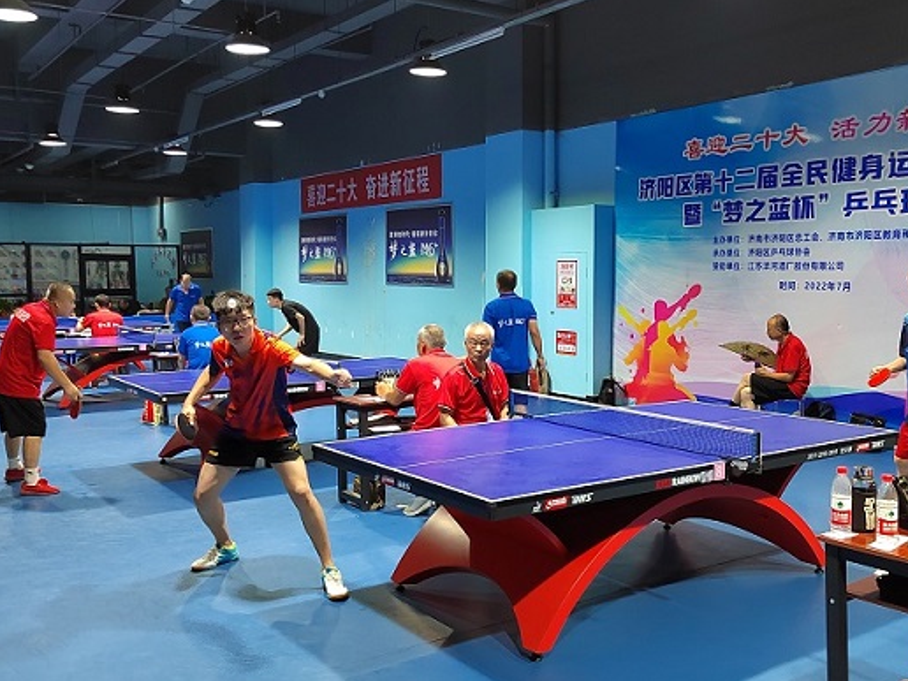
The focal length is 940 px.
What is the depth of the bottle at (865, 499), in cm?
319.1
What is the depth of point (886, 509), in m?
3.20
